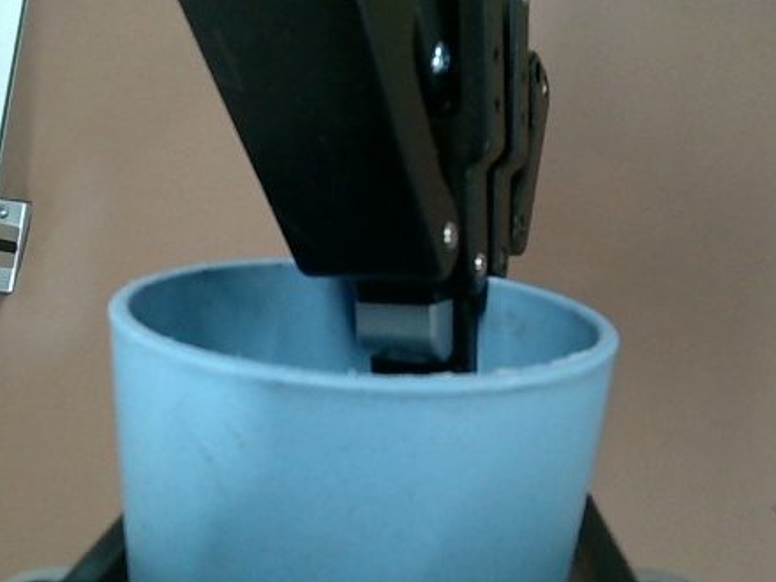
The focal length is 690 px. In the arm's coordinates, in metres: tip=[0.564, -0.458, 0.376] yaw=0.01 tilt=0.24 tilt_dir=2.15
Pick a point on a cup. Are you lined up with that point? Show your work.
Cup: at (341, 526)
Going straight down, the gripper lands at: (364, 535)
Offset right in the image ≈ 0.012 m, ignoring height (the point only appears left of the landing spot because of the viewpoint)
Offset up in the image ≈ 0.020 m
Image right, in the arm's axes = (cos(yaw), sin(yaw)) = (cos(0.01), sin(0.01)) = (1.000, 0.010)
Image up, in the arm's axes = (-sin(yaw), cos(yaw)) = (-0.010, 1.000)
Move = offset right · image right + offset up · image up = 0.012 · (1.000, 0.010) + 0.020 · (-0.010, 1.000) = (0.012, 0.020) m
New position = tip + move = (0.564, -0.458) + (0.012, 0.020) = (0.576, -0.438) m
Distance to move = √(0.012² + 0.020²) = 0.023 m
Lined up (within 0.02 m)? 0.023 ≥ 0.02, so no
